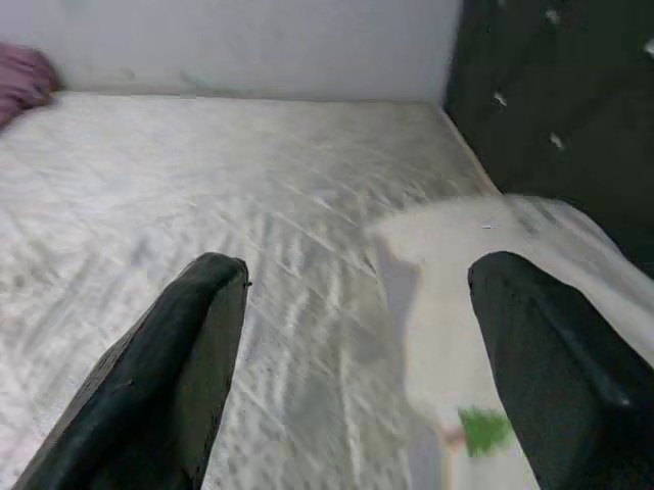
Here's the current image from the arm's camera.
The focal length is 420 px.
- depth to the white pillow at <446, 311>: 453 mm.
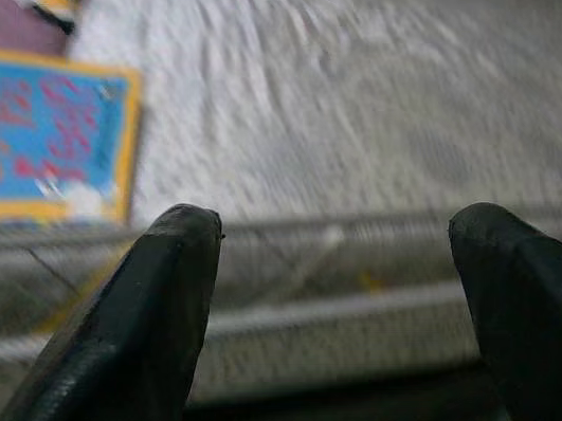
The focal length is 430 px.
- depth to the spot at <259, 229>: 318 mm.
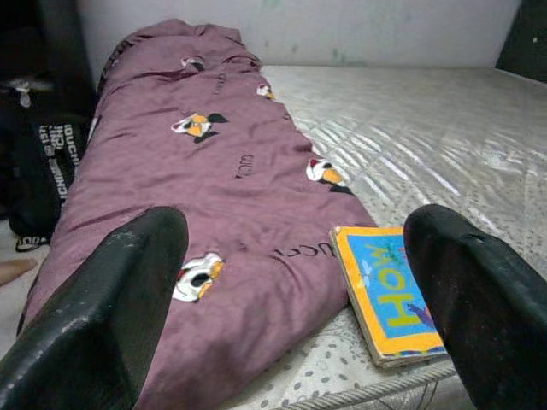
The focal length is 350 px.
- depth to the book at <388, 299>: 383 mm.
